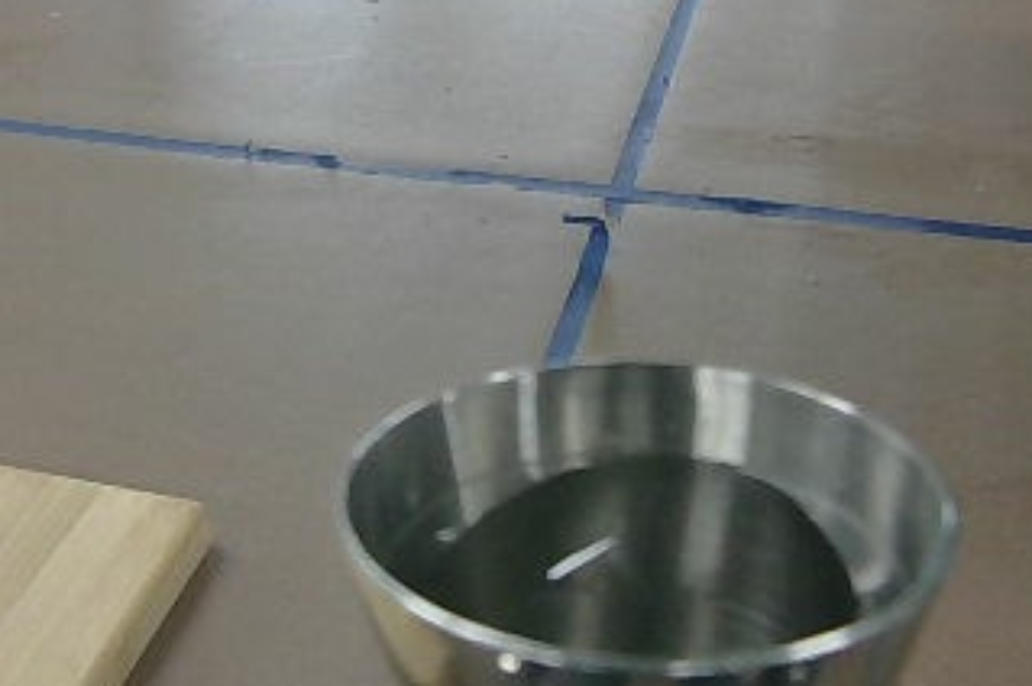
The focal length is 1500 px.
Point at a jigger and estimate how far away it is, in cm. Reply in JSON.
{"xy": [648, 580], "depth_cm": 14.4}
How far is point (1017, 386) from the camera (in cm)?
53.8
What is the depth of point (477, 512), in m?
0.138
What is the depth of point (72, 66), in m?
0.781
